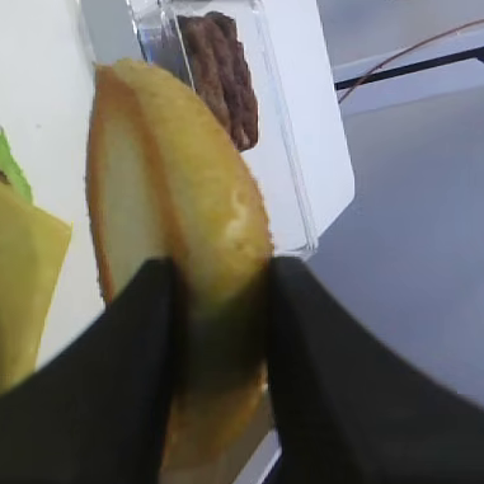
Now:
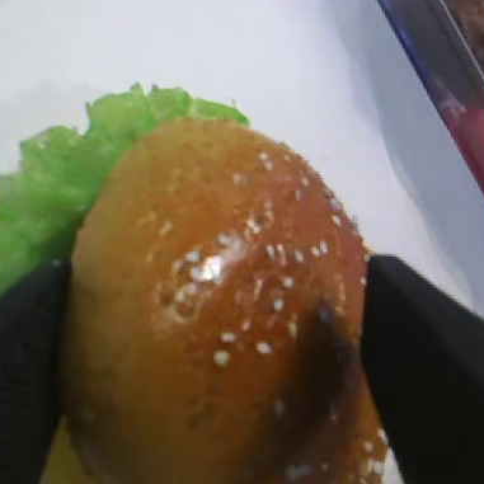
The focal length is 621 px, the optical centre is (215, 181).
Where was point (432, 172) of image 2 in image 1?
hidden
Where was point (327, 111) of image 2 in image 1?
[79, 137]
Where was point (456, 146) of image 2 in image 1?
hidden
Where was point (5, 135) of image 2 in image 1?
out of view
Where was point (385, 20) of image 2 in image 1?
hidden
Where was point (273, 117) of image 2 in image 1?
[27, 129]
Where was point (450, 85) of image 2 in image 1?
hidden
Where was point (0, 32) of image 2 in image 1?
out of view
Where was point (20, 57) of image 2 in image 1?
out of view
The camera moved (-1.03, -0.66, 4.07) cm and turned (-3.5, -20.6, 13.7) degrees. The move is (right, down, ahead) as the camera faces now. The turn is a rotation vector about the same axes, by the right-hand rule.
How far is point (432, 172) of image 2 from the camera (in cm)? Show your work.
Match in image 1: hidden, so can't triangulate
Depth ≈ 29.2 cm
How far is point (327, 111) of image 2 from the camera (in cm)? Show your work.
Match in image 1: (79, 137)
Lens distortion: small
Corrected for the turn = (79, 137) rotated by (3.5, 20.6, -13.7) degrees = (292, 106)
Disparity in x = 292 − 327 = -35 px
Pixels from centre = 292 − 215 = 77 px
Depth = (focal length × move right − pixels from centre × move ahead) ÷ disparity = (621 × (-1.03) − 77 × 4.07) ÷ (-35) = (-639.63 − 313.39) ÷ (-35) = -953.02 ÷ (-35) = 27.2 cm
